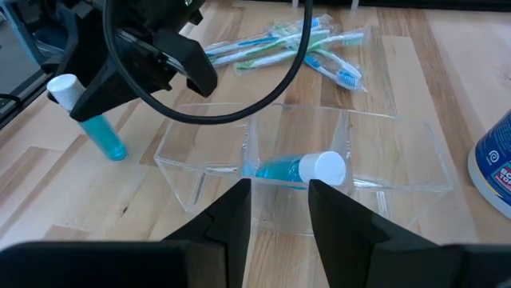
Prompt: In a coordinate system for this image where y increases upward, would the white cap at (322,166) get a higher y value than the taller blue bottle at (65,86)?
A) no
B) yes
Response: A

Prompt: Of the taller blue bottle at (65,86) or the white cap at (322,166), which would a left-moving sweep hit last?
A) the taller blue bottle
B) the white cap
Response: A

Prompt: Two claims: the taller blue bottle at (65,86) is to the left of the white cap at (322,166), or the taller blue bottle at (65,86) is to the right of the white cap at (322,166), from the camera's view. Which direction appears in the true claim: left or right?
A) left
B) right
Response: A

